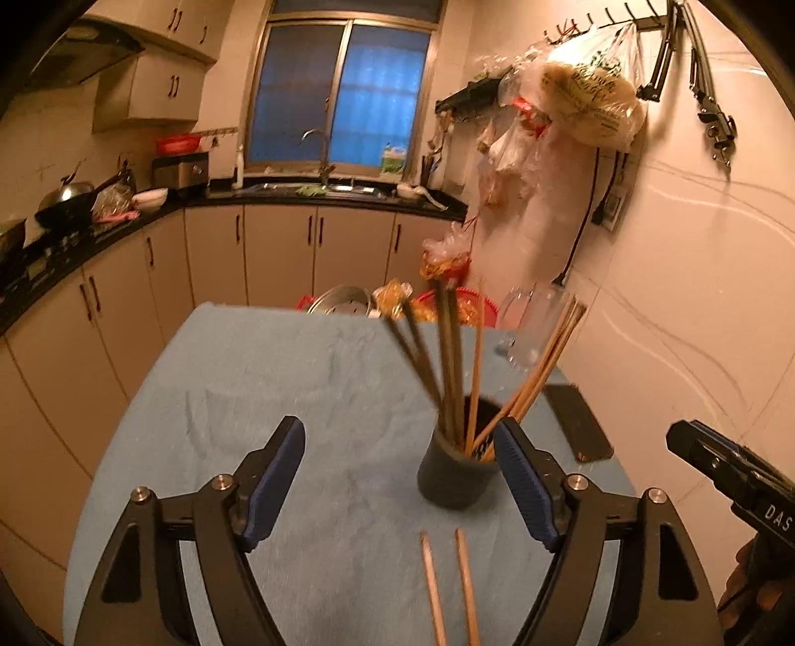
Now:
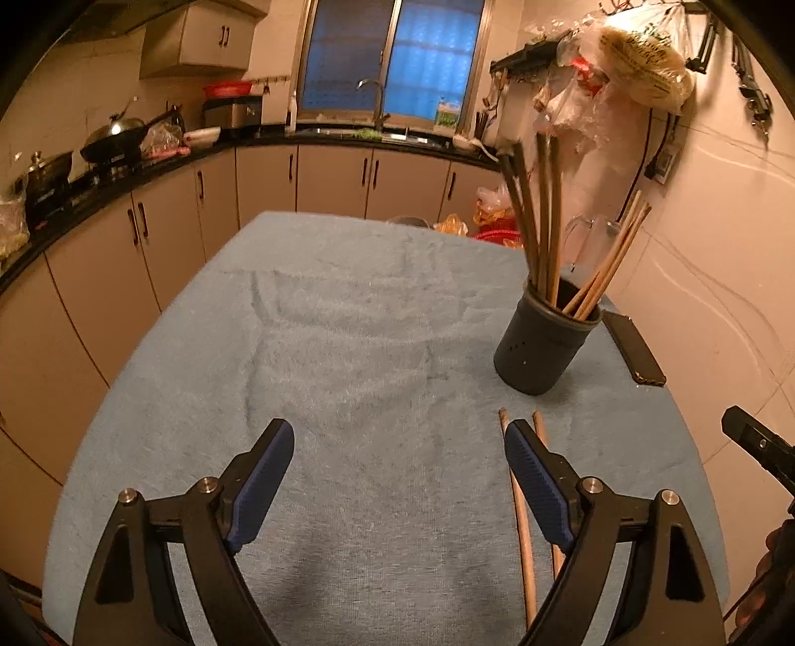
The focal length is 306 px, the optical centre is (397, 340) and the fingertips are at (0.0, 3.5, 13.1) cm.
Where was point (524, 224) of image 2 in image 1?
[421, 375]
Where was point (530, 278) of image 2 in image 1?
[439, 420]
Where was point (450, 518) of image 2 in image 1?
[372, 633]
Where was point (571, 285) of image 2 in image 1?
[492, 405]
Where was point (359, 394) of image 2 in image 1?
[286, 530]
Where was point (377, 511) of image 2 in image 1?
[309, 630]
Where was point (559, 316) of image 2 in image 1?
[466, 458]
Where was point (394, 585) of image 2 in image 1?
out of view
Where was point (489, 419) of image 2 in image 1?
[410, 542]
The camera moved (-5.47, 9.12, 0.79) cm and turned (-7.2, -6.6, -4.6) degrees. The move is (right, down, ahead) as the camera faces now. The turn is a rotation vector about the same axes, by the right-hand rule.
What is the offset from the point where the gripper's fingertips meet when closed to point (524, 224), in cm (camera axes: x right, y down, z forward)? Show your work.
Match in image 1: (421, 375)
Lens distortion: too large to triangulate
Depth ~ 20.8 cm
Right of the camera ~ 9.8 cm
Down from the camera ~ -9.0 cm
From the fingertips = (right, down, depth) - fingertips = (9.8, -9.0, 20.8) - (0.0, 3.5, 13.1) = (9.8, -12.5, 7.7) cm
Between the fingers? no
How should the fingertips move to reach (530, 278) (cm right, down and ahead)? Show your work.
Match in image 1: (439, 420)
Lens distortion: too large to triangulate
Depth ~ 24.8 cm
Right of the camera ~ 11.8 cm
Down from the camera ~ -5.5 cm
From the fingertips = (right, down, depth) - fingertips = (11.8, -5.5, 24.8) - (0.0, 3.5, 13.1) = (11.8, -9.0, 11.7) cm
Between the fingers? no
